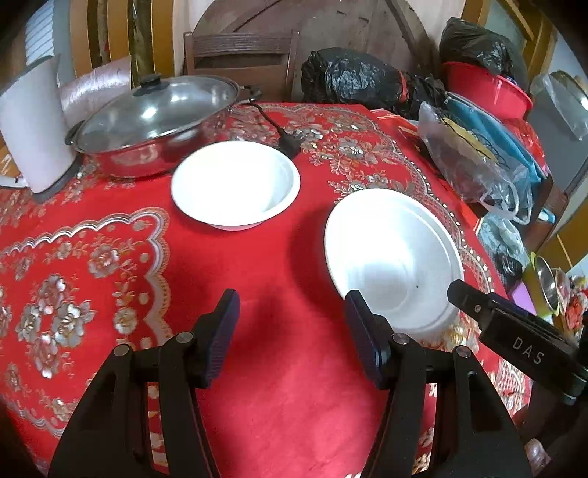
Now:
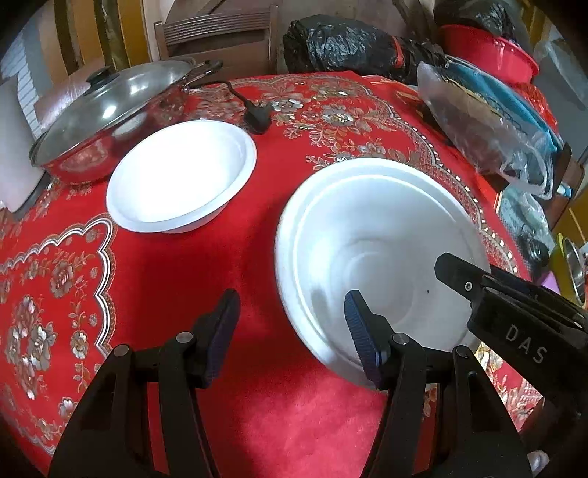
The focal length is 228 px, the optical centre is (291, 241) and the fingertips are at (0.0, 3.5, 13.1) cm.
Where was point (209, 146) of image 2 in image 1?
[260, 166]
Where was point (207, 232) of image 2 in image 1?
[253, 234]
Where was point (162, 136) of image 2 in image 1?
[217, 151]
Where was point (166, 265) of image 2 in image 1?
[220, 256]
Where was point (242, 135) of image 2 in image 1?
[287, 162]
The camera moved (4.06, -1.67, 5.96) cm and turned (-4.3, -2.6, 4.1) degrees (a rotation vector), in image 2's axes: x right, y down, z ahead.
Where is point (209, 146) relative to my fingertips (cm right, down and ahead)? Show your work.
Match in image 1: (260, 166)
Lens distortion: too large to triangulate
Depth ~ 19.3 cm
Right of the camera ~ -7.8 cm
Down from the camera ~ -9.1 cm
From the fingertips = (right, down, depth) - fingertips = (-7.8, -9.1, 19.3) - (0.0, 3.5, 13.1) = (-7.8, -12.6, 6.2) cm
Between the fingers? no
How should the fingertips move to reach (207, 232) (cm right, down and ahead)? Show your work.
Match in image 1: (253, 234)
Lens distortion: too large to triangulate
Depth ~ 17.9 cm
Right of the camera ~ -6.9 cm
Down from the camera ~ -0.7 cm
From the fingertips = (right, down, depth) - fingertips = (-6.9, -0.7, 17.9) - (0.0, 3.5, 13.1) = (-6.9, -4.2, 4.8) cm
Between the fingers? no
